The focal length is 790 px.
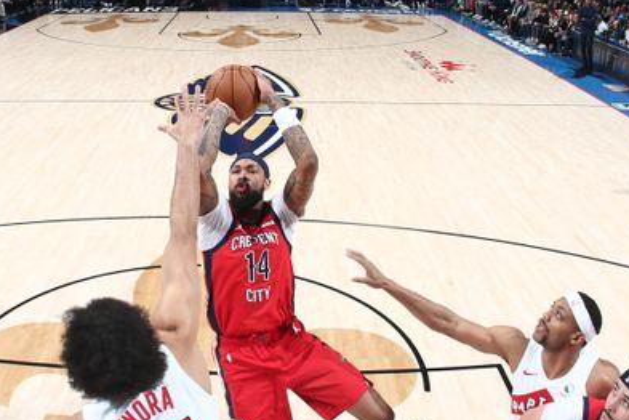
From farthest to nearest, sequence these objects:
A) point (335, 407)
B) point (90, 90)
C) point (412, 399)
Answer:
1. point (90, 90)
2. point (412, 399)
3. point (335, 407)

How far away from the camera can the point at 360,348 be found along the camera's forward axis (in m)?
6.18

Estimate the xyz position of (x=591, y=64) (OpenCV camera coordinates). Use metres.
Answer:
(5.83, -3.03, 17.35)

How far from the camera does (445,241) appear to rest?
27.4 feet

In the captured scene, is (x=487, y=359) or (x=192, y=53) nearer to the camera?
(x=487, y=359)

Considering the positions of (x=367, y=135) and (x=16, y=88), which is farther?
(x=16, y=88)

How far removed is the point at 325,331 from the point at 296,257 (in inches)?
60.7

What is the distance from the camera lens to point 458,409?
18.0ft

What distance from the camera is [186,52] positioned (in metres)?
18.0

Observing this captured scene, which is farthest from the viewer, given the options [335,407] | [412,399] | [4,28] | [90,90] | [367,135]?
[4,28]

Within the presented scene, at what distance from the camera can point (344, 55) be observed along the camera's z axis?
18269 mm

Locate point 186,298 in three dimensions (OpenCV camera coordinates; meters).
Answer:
(-0.44, 0.31, 2.68)

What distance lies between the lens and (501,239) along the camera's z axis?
27.7 feet

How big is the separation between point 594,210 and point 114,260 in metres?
5.55

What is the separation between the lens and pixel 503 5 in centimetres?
2343

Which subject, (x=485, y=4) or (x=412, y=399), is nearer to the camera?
(x=412, y=399)

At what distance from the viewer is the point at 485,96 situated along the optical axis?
14825 millimetres

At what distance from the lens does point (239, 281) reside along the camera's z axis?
156 inches

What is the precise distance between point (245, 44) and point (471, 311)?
44.4 ft

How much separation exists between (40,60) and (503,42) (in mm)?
11467

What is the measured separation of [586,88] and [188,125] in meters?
14.2

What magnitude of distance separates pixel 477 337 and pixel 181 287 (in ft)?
5.03

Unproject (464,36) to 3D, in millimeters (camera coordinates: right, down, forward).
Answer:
(3949, -4561, 21553)
